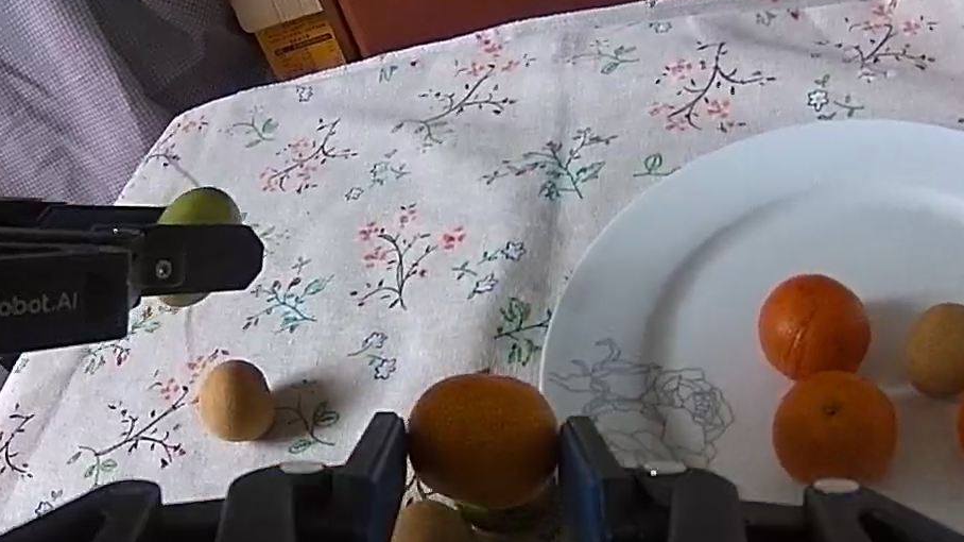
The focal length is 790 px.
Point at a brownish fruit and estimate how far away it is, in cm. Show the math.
Location: (479, 436)
Opposite edges: (482, 373), (482, 507)
Apparent span = 507 - 373 = 134 px
Real span ≈ 2.5 cm
Distance from the camera = focal length * real span / apparent span = 790 * 2.5 / 134 = 14.7 cm
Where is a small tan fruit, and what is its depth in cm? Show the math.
Location: (237, 407)
Opposite edges: (235, 359), (235, 441)
Apparent span = 441 - 359 = 82 px
Real span ≈ 2.9 cm
Distance from the camera = focal length * real span / apparent span = 790 * 2.9 / 82 = 27.9 cm
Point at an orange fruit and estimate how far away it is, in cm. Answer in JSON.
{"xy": [833, 426], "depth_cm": 18.1}
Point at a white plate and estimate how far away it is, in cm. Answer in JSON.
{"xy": [915, 216], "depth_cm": 25.0}
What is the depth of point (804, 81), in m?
0.316
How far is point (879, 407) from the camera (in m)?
0.181
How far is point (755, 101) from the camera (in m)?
0.325
